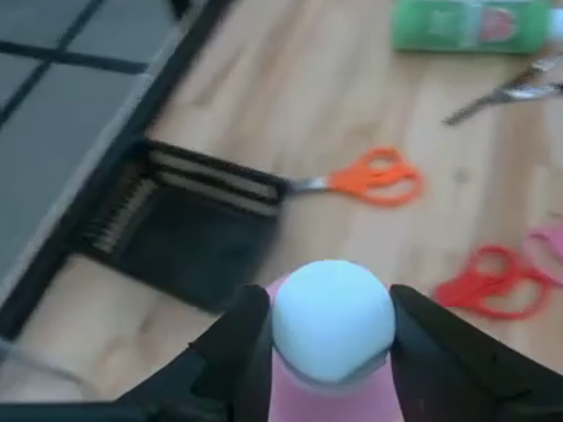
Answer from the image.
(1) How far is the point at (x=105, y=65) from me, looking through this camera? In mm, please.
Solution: approx. 1906 millimeters
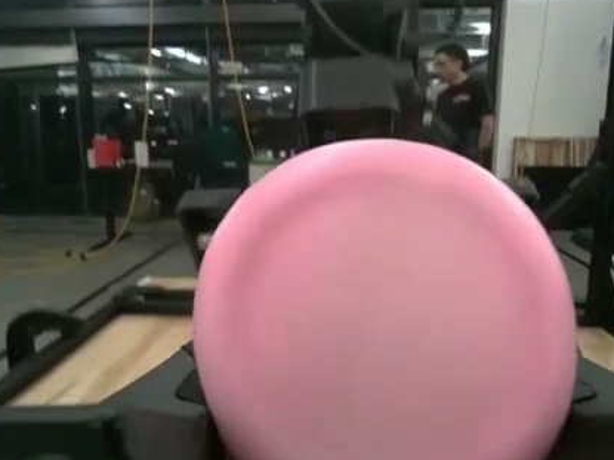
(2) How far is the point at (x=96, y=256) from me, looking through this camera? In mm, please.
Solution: approx. 3738 millimeters
